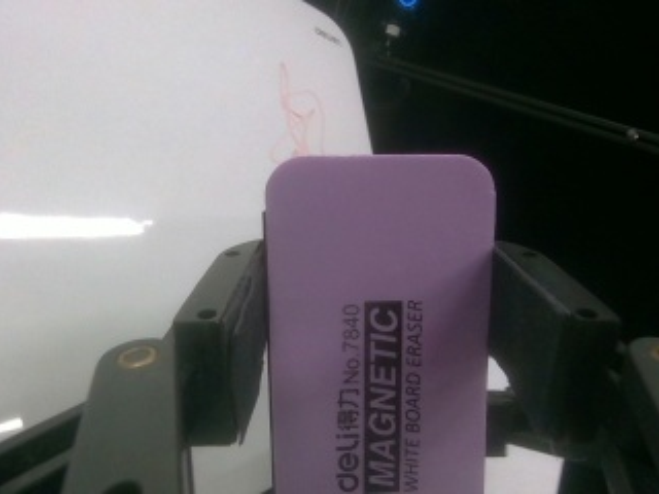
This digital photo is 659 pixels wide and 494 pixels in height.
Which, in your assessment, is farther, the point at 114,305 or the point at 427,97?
the point at 427,97

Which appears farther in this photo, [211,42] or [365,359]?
[211,42]

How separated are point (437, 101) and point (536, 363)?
4.009ft

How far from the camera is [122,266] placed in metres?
0.176

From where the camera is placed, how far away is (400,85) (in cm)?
125.2

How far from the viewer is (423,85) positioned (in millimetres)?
1215

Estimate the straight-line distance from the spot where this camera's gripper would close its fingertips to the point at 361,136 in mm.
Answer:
238

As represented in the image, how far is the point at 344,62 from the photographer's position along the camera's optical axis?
34.0 centimetres

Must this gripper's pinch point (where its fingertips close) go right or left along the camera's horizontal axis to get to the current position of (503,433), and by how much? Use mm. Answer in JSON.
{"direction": "right", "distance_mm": 47}

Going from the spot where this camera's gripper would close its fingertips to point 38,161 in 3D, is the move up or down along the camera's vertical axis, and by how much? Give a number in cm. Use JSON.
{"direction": "up", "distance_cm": 3.8}

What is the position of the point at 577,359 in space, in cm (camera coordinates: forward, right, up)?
(6.7, 3.8, -1.7)

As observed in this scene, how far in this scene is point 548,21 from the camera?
40.43 inches

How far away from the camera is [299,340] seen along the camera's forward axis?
8.9cm

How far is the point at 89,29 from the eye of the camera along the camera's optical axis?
0.190 metres

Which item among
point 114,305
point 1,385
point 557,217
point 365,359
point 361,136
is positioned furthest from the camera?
point 557,217

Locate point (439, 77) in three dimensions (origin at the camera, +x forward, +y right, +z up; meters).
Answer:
(1.171, 0.291, 0.448)

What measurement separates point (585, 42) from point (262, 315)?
3.834 feet

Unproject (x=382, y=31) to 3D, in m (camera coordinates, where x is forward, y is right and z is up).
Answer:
(1.288, 0.153, 0.625)

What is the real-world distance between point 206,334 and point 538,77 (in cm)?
117.2

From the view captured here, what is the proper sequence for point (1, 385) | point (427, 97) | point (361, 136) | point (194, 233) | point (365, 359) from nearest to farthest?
1. point (365, 359)
2. point (1, 385)
3. point (194, 233)
4. point (361, 136)
5. point (427, 97)

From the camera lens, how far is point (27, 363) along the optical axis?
0.477 ft

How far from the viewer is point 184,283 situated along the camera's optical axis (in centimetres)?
19.5

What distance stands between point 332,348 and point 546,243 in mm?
1105

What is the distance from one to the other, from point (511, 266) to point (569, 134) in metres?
1.081

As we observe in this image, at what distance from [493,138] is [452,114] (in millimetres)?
133

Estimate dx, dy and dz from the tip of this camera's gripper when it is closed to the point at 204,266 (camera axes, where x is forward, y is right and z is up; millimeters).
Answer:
(92, -68, -3)

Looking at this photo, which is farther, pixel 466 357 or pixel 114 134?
pixel 114 134
